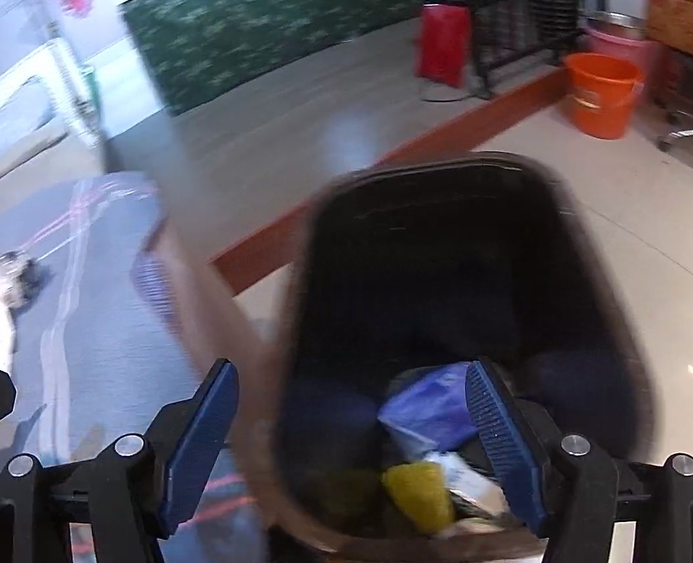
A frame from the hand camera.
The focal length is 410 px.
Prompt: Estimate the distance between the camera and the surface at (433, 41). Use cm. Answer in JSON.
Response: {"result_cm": 137.7}

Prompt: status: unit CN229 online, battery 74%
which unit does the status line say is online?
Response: The unit online is CN229.

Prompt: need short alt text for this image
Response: Wrist-camera view of a gripper above an open bin in an indoor room.

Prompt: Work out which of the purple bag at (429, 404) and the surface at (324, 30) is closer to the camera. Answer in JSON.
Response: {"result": "purple bag at (429, 404)"}

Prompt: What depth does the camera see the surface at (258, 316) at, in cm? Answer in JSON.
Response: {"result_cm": 106.2}

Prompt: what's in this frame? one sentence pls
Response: A gripper's two blue-padded fingers are over an open dark bin with a few bits of trash in it, next to a surface covered in grey-blue cloth in a tiled room.

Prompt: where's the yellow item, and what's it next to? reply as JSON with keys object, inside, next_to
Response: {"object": "yellow item", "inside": "dark bin", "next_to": "white crumpled piece"}

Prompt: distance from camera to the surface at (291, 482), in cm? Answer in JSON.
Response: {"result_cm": 18.9}

